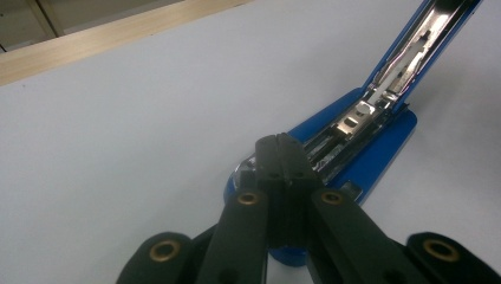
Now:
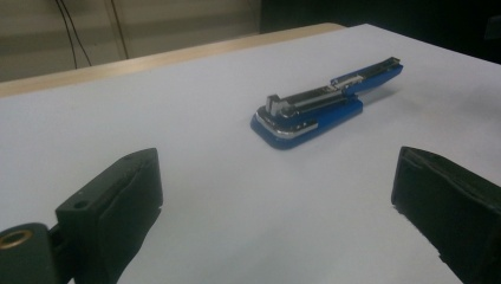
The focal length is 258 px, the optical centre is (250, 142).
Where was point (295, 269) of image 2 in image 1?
out of view
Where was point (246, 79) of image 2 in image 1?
[206, 83]
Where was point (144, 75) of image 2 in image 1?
[16, 97]
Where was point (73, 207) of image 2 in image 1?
on the gripper
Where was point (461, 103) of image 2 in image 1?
out of view
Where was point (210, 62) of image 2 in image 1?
[142, 52]
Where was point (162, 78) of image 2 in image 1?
[51, 101]
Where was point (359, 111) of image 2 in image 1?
[411, 132]
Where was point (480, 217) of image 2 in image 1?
on the gripper
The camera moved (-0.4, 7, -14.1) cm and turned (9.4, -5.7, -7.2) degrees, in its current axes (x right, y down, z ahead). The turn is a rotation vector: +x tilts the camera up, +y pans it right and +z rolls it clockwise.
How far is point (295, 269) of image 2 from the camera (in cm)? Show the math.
In image 1: out of view, so can't triangulate
Depth by eye ~ 16.2 cm
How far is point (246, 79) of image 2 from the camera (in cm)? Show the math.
In image 1: (206, 83)
Lens distortion: small
Without the rotation = (206, 83) rotated by (-9.4, 5.7, 7.2) degrees = (238, 123)
Parallax in y = 123 - 79 = 44 px
Pixels from centre = 123 - 142 = -19 px
Depth = (focal length * move down - pixels from centre * move ahead) / parallax = (258 * 7 - (-19) * (-14.1)) / 44 = (1806 - 267.9) / 44 = 1538.1 / 44 = 35.0 cm
